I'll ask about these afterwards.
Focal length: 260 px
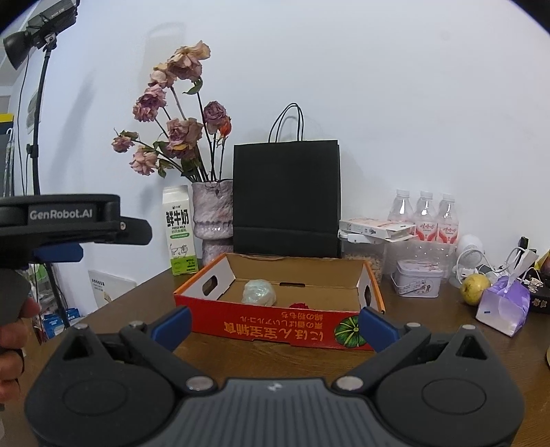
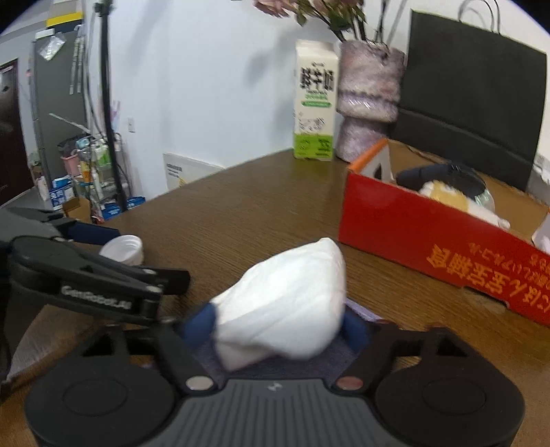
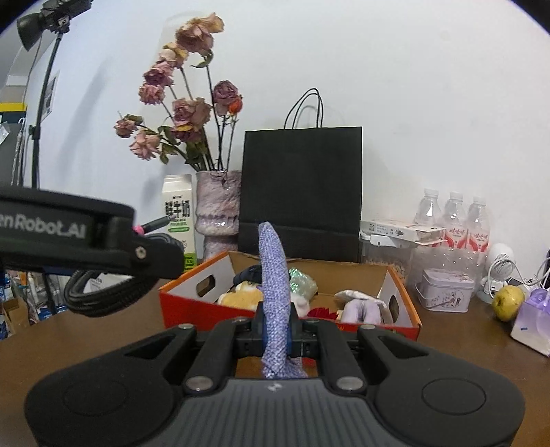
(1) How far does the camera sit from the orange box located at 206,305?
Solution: The orange box located at 206,305 is at a depth of 30 cm.
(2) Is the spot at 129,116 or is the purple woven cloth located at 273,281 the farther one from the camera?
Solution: Looking at the spot at 129,116 and the purple woven cloth located at 273,281, the one further back is the spot at 129,116.
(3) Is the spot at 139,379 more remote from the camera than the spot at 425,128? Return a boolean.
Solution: false
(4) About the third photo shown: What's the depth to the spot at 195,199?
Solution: The z-distance from the camera to the spot at 195,199 is 59 cm.
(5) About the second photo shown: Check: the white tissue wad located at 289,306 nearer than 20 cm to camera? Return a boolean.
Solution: true
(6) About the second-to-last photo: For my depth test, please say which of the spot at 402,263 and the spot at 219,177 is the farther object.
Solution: Of the spot at 402,263 and the spot at 219,177, the one with the larger depth is the spot at 219,177.
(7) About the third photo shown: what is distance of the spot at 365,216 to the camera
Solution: The spot at 365,216 sits 57 cm from the camera.
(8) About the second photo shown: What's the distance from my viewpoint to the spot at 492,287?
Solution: The camera is separated from the spot at 492,287 by 17 cm.
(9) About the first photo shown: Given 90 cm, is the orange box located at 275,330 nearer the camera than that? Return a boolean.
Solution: true
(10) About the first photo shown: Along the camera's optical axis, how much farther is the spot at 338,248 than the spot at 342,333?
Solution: The depth of the spot at 338,248 exceeds that of the spot at 342,333 by 21 cm.
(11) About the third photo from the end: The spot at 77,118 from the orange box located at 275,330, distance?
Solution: The distance separating the spot at 77,118 and the orange box located at 275,330 is roughly 139 cm.
